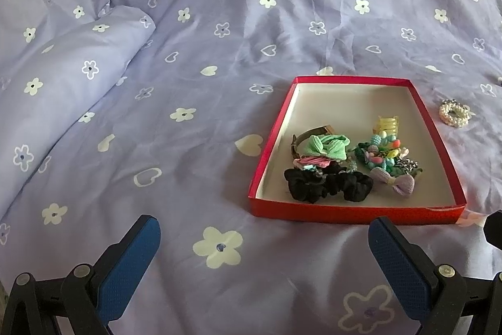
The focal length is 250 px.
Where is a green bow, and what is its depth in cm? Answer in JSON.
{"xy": [330, 146], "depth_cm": 25.3}
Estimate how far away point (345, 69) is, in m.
0.48
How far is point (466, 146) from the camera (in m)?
0.26
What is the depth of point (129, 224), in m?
0.23
